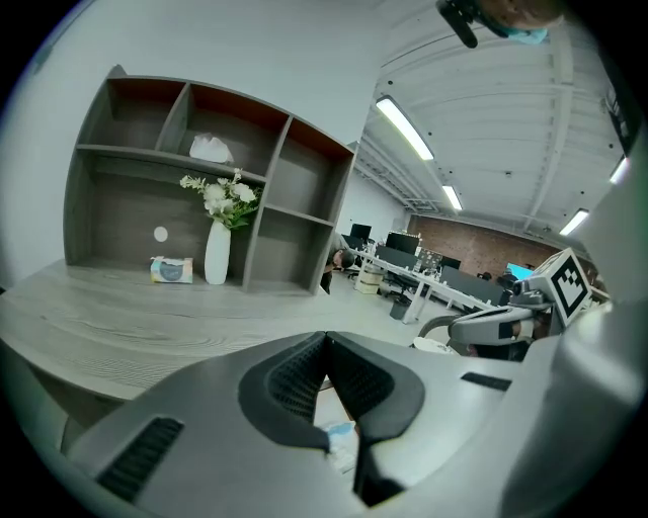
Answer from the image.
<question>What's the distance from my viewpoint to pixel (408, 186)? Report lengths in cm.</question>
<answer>Approx. 339.3cm.</answer>
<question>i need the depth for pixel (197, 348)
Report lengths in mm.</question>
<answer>Approx. 195mm.</answer>
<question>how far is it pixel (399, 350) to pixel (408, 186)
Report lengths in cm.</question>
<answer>Approx. 438.1cm.</answer>
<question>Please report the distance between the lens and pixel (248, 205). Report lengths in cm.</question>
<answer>Approx. 38.2cm.</answer>
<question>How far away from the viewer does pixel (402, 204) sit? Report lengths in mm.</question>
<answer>Approx. 4598mm.</answer>
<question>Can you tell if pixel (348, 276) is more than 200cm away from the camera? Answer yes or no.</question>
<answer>Yes.</answer>
